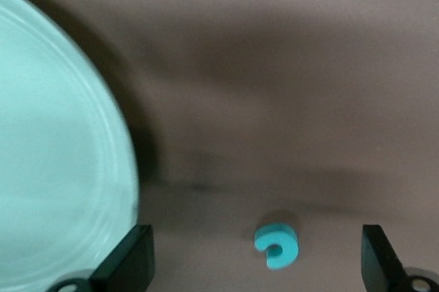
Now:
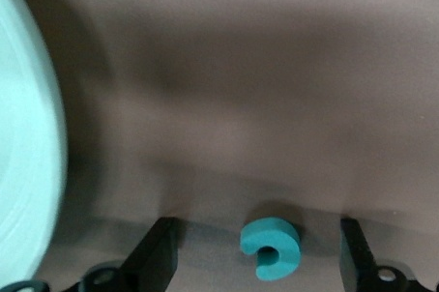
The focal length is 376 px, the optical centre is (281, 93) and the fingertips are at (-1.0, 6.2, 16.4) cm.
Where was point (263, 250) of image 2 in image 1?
[272, 246]
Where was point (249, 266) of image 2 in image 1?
[261, 258]
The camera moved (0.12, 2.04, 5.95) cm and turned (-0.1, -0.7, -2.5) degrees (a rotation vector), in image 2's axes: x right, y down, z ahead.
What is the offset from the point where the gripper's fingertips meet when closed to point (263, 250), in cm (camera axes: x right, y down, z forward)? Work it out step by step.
In image 1: (272, 246)
Lens distortion: small
Without the rotation = (272, 246) rotated by (0.1, 0.7, 2.5) degrees = (270, 245)
Parallax in x = 270 − 263 = 7 px, too small to triangulate
Estimated depth ≈ 15.4 cm
Right of the camera = (x − centre x) × depth ÷ focal length = (263 − 281) × 15.4 ÷ 376 = -0.7 cm
Down from the camera = (y − centre y) × depth ÷ focal length = (250 − 93) × 15.4 ÷ 376 = 6.4 cm
Offset = (right, down, depth) − fingertips = (-0.7, 6.4, 15.4) − (-1.0, 6.2, 16.4) = (0.3, 0.2, -1.0) cm
Between the fingers? yes
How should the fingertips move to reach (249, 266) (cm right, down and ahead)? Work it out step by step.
In image 1: (261, 258)
Lens distortion: small, but there's too little parallax to triangulate reliably
Estimated depth ≈ 15.6 cm
Right of the camera = (x − centre x) × depth ÷ focal length = (249 − 281) × 15.6 ÷ 376 = -1.3 cm
Down from the camera = (y − centre y) × depth ÷ focal length = (266 − 93) × 15.6 ÷ 376 = 7.2 cm
Offset = (right, down, depth) − fingertips = (-1.3, 7.2, 15.6) − (-1.0, 6.2, 16.4) = (-0.3, 1.0, -0.8) cm
Between the fingers? yes
